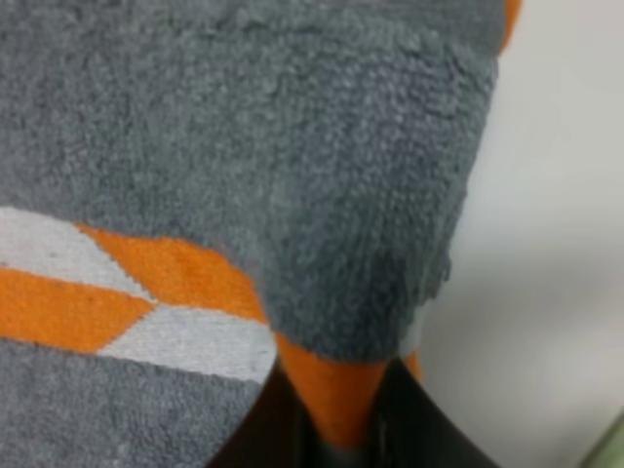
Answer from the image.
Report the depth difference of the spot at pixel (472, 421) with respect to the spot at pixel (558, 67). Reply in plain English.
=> Relative to the spot at pixel (558, 67), the spot at pixel (472, 421) is further back by 3.4 cm.
